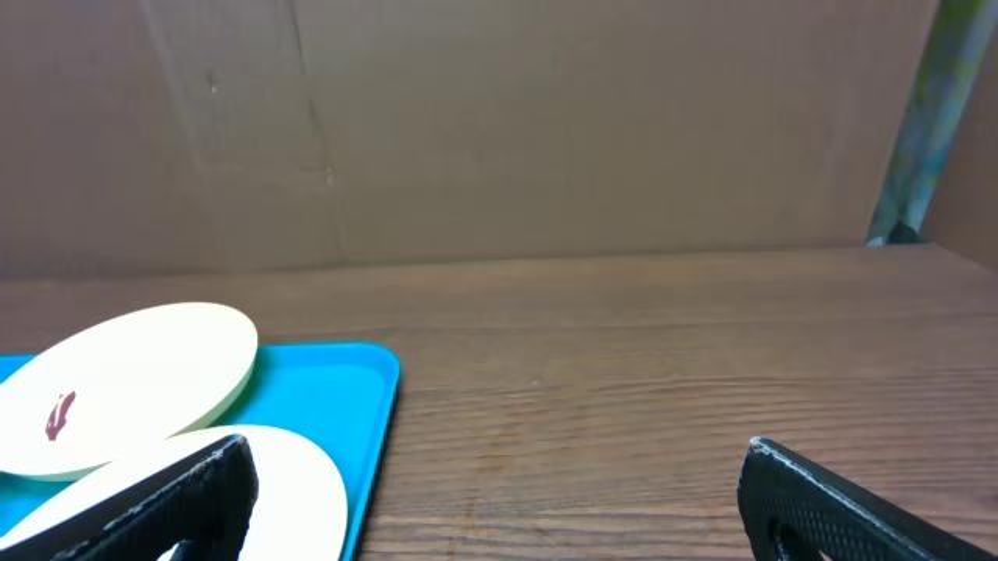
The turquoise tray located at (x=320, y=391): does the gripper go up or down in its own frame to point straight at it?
down
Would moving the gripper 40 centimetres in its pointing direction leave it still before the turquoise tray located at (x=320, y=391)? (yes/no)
no
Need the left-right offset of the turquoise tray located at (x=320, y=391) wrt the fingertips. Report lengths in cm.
left 14.1 centimetres
